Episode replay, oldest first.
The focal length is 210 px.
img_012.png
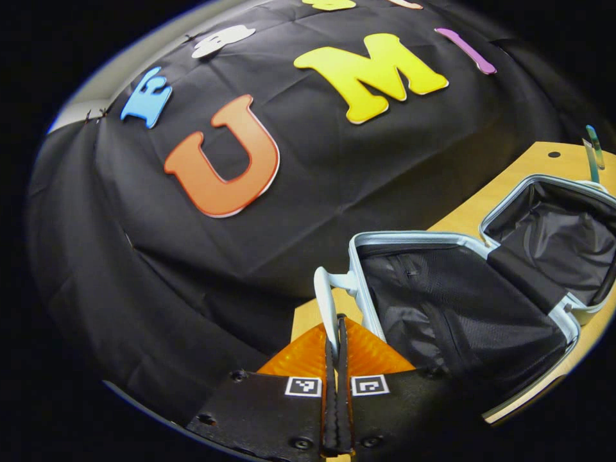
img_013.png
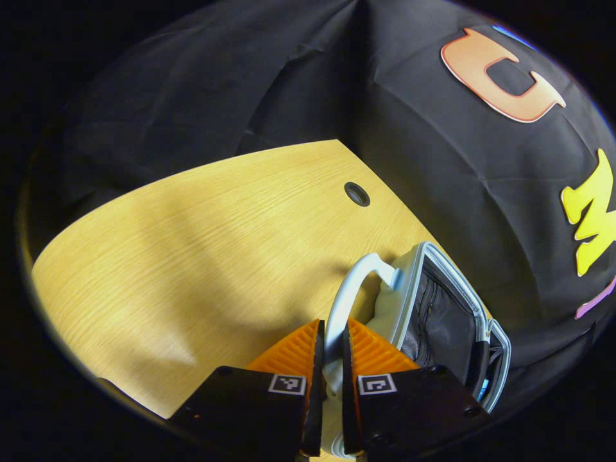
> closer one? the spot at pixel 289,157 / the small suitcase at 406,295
The small suitcase at 406,295.
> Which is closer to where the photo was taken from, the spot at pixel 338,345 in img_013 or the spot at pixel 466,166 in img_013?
The spot at pixel 338,345 in img_013.
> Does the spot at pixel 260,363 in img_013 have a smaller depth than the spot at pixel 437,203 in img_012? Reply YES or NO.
YES.
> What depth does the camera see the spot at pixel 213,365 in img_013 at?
~9.2 cm.
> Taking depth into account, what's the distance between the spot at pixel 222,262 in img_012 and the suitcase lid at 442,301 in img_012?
~47.0 cm.
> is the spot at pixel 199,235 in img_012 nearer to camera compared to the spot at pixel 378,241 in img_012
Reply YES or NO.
NO.
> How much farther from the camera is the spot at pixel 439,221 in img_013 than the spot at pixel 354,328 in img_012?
25.3 cm.
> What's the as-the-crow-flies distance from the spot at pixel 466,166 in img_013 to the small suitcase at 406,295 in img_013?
~32.5 cm.
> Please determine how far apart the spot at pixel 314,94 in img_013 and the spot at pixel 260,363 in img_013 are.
~48.9 cm.
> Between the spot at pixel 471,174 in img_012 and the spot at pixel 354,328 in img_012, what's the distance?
~54.0 cm.
